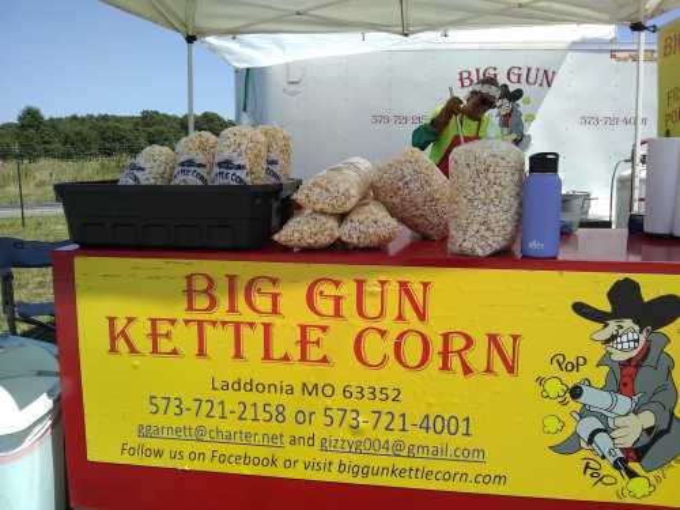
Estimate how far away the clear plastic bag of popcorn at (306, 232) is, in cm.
143.8
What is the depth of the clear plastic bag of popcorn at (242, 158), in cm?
151.9
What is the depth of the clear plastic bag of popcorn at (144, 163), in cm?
157.8
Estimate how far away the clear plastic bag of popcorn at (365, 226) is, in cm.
142.8
